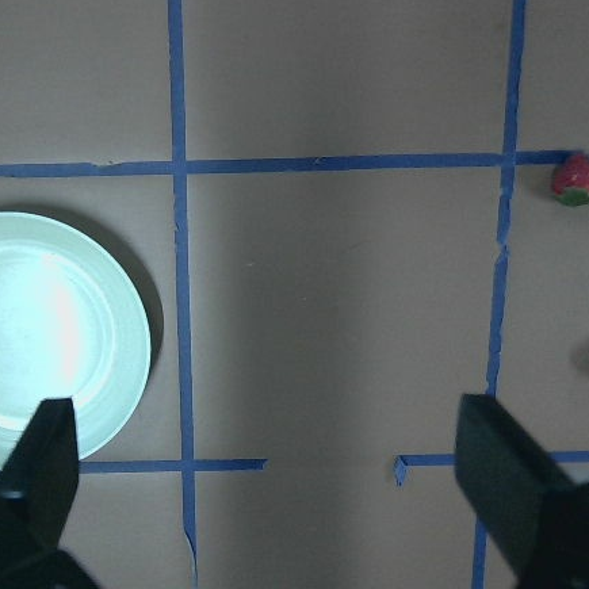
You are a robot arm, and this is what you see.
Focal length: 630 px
The left/right displacement of the plate located at (11, 312) relative to the tool tip is 17.5 cm to the left.
The side-to-side move that centers the gripper on the strawberry located at (577, 182) is 22.7 cm to the right.
Ignoring sideways offset, the plate located at (11, 312) is ahead of the fingertips along the gripper's pointing direction by 30.6 cm.
Measured along the approach axis, the fingertips are short of the strawberry located at (577, 182) by 29.2 cm.
